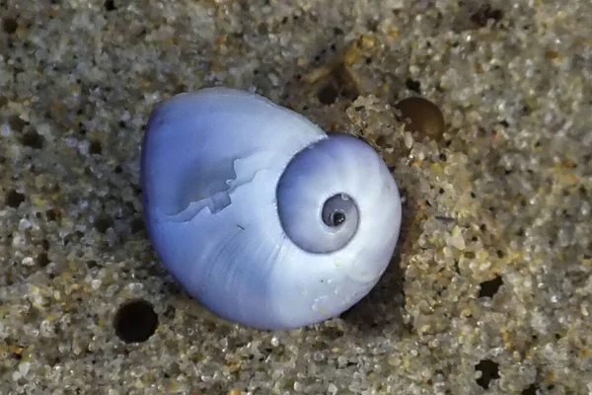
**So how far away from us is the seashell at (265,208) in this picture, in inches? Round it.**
2 inches

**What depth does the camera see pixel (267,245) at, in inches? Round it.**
2 inches

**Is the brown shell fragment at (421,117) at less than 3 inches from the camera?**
Yes

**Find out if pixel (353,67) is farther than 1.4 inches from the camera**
Yes

